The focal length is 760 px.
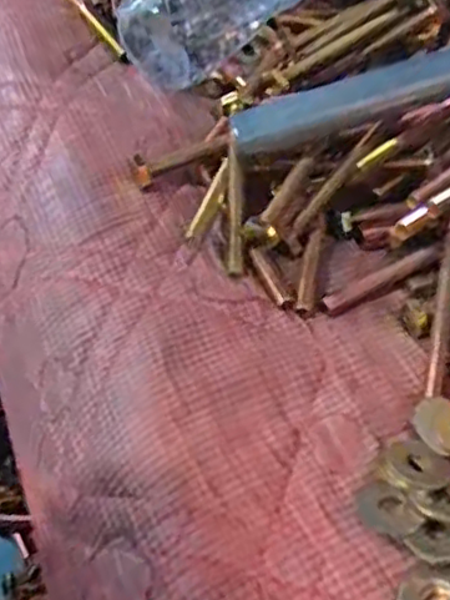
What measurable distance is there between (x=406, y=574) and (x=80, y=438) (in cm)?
13.8

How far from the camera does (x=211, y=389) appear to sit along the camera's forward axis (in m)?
0.312

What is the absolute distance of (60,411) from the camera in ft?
1.105

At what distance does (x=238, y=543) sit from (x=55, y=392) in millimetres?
116

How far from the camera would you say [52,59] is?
0.449m

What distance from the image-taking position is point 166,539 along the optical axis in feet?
0.908

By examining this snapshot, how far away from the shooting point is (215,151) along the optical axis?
0.395 metres

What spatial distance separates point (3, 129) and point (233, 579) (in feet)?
0.952

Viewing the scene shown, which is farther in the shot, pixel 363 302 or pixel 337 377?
pixel 363 302

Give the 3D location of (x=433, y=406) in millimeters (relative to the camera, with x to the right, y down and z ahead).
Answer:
(84, 43, 311)

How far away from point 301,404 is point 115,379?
77 millimetres

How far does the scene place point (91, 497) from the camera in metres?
0.308

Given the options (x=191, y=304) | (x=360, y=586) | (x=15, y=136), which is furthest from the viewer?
(x=15, y=136)

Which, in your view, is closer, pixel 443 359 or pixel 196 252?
pixel 443 359

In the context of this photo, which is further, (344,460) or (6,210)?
(6,210)

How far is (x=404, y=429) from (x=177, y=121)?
228 mm

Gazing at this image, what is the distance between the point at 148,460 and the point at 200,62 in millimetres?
249

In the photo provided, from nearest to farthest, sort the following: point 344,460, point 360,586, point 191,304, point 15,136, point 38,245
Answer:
point 360,586 < point 344,460 < point 191,304 < point 38,245 < point 15,136

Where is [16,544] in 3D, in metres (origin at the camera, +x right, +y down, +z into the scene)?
(-0.201, 0.235, 0.784)

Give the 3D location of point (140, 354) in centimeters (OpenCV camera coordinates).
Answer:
(-3.5, 2.2, 32.7)

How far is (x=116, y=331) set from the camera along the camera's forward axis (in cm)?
34.0

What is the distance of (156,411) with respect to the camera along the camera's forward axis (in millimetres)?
306

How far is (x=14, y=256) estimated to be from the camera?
1.322ft
